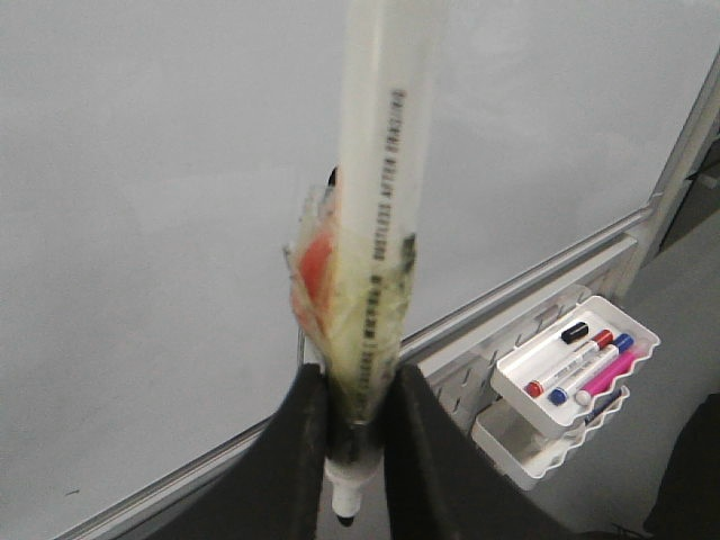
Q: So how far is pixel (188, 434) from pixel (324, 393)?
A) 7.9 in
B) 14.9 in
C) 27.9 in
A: A) 7.9 in
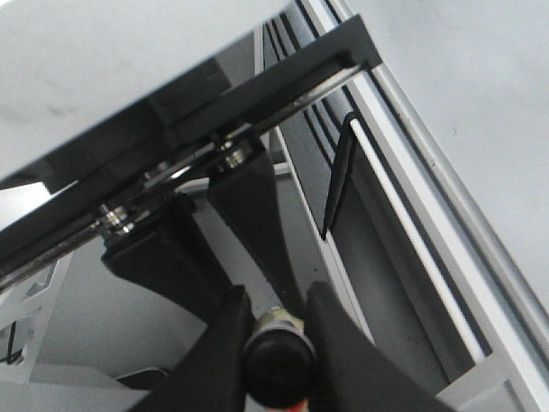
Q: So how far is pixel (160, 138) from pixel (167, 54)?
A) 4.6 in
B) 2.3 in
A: B) 2.3 in
